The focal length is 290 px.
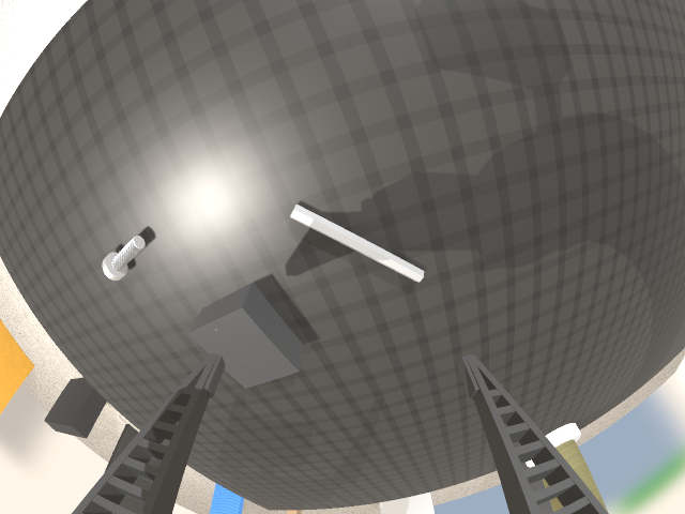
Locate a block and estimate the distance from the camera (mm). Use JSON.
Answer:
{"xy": [248, 337], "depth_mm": 128}

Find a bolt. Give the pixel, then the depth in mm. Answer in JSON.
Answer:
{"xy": [122, 258], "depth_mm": 118}

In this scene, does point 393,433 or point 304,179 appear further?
point 393,433

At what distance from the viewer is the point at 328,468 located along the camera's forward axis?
0.245m

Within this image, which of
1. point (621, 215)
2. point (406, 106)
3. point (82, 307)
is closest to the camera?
point (406, 106)

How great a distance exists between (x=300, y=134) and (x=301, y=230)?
0.042 metres

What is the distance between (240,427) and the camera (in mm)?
205

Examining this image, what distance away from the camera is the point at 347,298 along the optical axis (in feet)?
0.474

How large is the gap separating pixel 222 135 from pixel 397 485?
405 mm

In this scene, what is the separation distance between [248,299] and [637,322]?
348 millimetres

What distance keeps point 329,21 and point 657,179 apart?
0.237 m

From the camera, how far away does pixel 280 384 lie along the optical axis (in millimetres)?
176

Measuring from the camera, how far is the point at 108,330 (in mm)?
156

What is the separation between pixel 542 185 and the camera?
0.390 ft

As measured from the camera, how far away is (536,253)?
0.136m

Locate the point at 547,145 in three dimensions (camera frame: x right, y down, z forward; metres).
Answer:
(0.100, -0.055, 0.109)

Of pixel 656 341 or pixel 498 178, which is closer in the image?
pixel 498 178

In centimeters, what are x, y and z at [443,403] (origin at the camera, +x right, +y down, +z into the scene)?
(7.8, 11.2, 19.3)

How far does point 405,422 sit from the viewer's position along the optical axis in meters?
0.203
